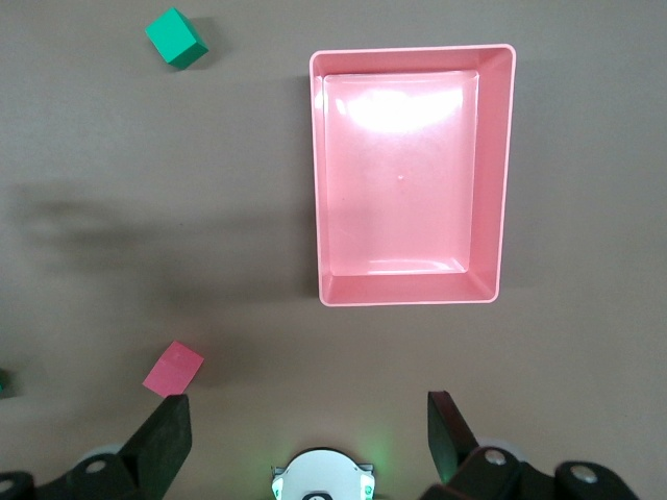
Please determine how far apart the spot at pixel (334, 114) and the spot at pixel (439, 91) are. In millimeters, please.

152 millimeters

Let me know the depth of the spot at pixel (439, 91). In millimeters, please.

567 millimeters

From the camera, how far is the spot at pixel (630, 169)? In millimeters, please.

591 millimeters

From the camera, how far is the spot at pixel (408, 409)? In millimeters, please.

710 millimeters

